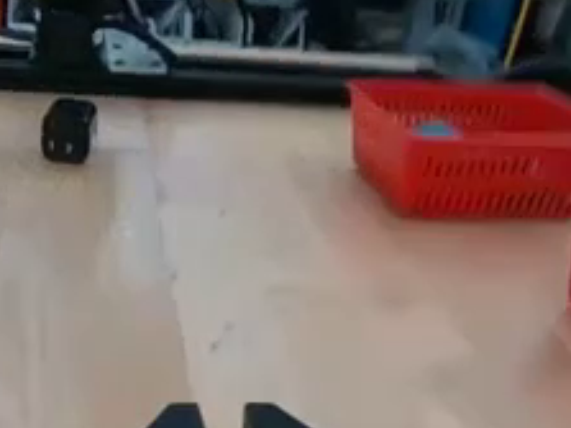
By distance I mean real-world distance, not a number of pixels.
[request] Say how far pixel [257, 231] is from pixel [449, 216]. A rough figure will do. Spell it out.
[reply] Thirteen centimetres.
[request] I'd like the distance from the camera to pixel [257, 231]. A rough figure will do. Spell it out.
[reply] Forty-nine centimetres.
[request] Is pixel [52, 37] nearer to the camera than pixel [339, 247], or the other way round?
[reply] Pixel [339, 247].
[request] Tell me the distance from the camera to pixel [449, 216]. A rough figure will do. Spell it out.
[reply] Fifty-five centimetres.
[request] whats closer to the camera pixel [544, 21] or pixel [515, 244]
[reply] Pixel [515, 244].
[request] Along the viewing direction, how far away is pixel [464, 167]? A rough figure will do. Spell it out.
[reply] Fifty-three centimetres.
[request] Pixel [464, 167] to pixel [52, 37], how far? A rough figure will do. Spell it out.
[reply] Thirty-four centimetres.
